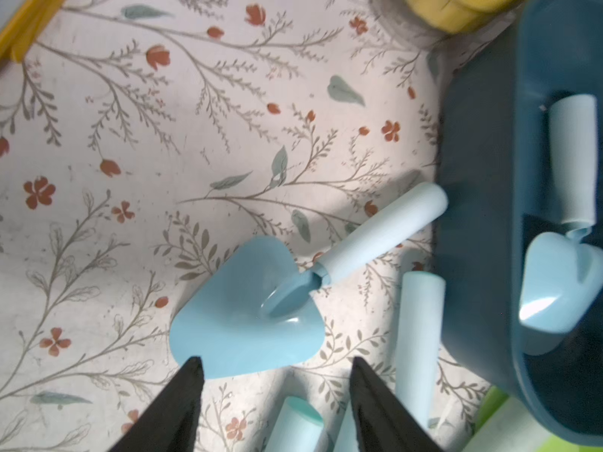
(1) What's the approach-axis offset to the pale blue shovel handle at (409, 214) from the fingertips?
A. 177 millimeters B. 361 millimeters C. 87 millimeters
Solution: C.
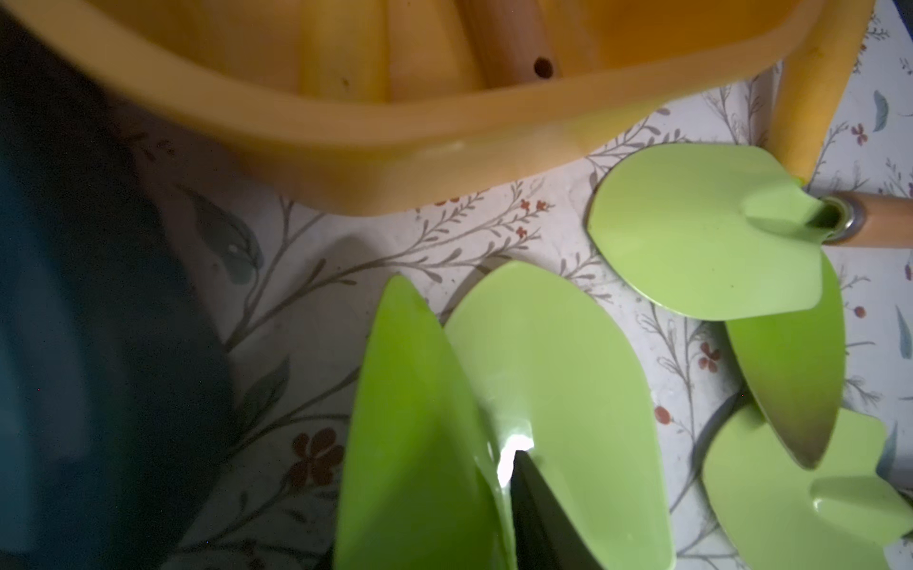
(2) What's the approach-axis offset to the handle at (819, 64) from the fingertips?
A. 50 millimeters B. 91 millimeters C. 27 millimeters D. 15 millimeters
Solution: B.
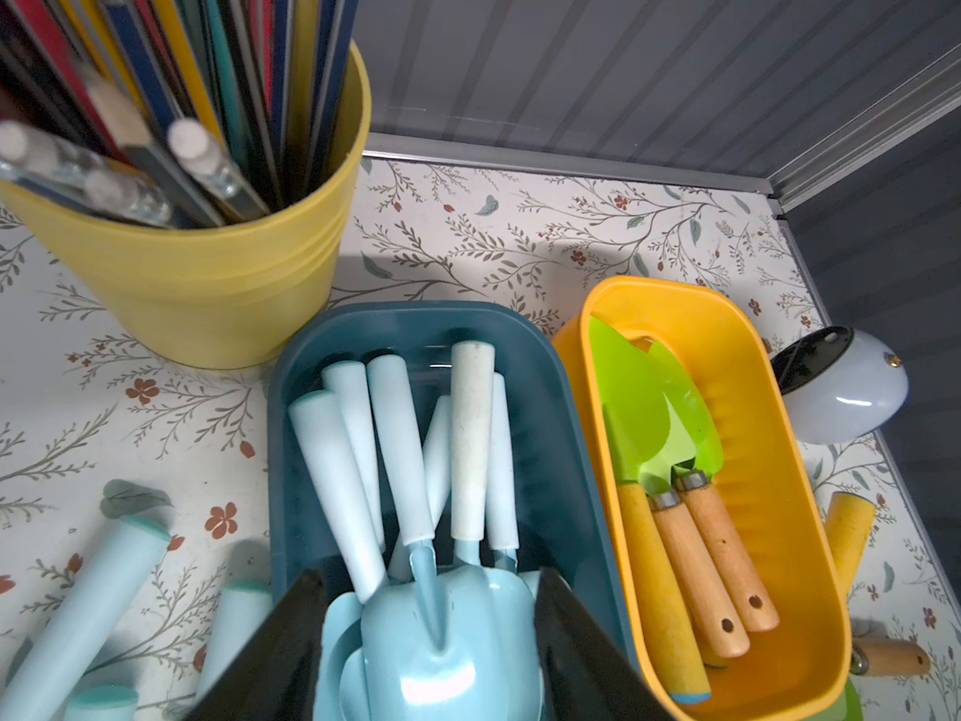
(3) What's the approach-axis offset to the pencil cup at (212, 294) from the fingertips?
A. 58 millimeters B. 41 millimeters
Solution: A.
